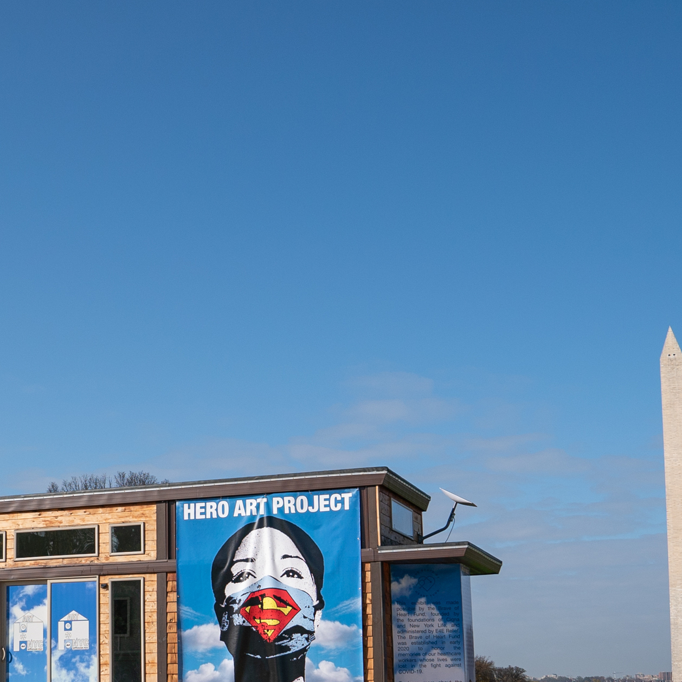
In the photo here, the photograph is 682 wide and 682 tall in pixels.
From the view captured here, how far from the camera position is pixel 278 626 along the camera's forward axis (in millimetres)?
16240

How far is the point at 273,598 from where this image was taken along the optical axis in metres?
16.3

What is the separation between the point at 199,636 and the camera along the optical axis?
54.2ft

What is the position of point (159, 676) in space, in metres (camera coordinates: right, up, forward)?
(-2.67, -4.95, 16.53)

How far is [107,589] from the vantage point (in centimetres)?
1713

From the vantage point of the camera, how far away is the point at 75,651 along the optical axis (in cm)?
1707

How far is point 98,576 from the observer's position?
17195 mm

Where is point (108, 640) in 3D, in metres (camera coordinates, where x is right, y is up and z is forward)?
(-3.50, -4.53, 16.91)

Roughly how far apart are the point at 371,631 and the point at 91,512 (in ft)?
15.8

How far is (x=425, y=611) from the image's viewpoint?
16293 millimetres

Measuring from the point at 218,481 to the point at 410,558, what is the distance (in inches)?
123

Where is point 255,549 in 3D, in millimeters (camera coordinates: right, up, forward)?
(-1256, -3069, 16565)

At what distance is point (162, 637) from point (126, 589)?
38.2 inches

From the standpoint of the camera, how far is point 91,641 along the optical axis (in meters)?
17.0

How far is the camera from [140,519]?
1723cm

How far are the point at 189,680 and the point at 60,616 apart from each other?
7.81 feet

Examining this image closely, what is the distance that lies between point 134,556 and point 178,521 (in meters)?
0.89

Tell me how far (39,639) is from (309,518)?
477 cm
